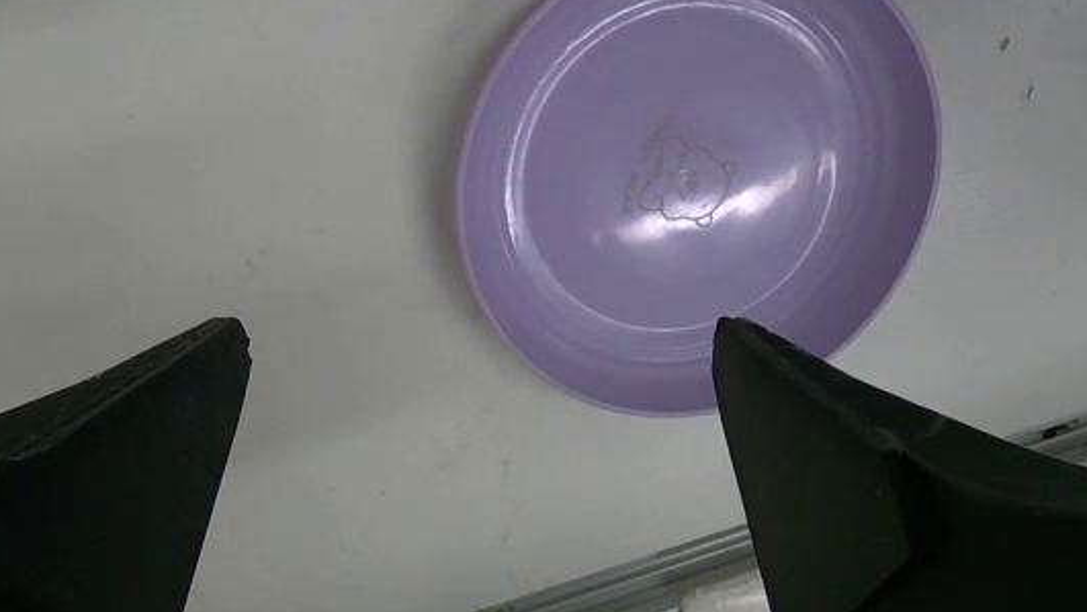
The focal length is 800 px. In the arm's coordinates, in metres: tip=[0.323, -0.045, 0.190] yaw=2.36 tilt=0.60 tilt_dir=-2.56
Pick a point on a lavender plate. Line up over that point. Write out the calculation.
Lavender plate: at (701, 144)
Where the gripper would land: (428, 157)
Gap right in the image ≈ 0.112 m
Gap up in the image ≈ 0.002 m
Image right, in the arm's axes = (cos(yaw), sin(yaw)) = (cos(2.36), sin(2.36)) = (-0.710, 0.704)
Image up, in the arm's axes = (-sin(yaw), cos(yaw)) = (-0.704, -0.710)
Move = gap right × image right + gap up × image up = 0.112 × (-0.710, 0.704) + 0.002 × (-0.704, -0.710) = (-0.081, 0.077) m
Target = tip + move = (0.323, -0.045) + (-0.081, 0.077) = (0.242, 0.032) m
Distance to move = √((-0.081)² + 0.077²) = 0.112 m
Lined up already (within 0.02 m)? 0.112 ≥ 0.02, so no
